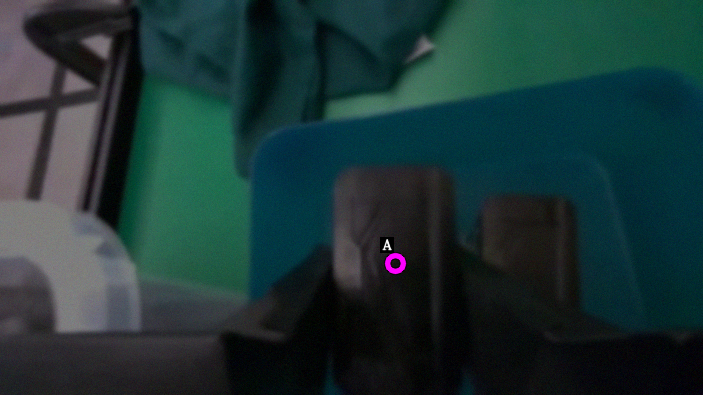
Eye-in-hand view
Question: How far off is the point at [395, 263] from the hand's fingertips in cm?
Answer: 2.3 cm

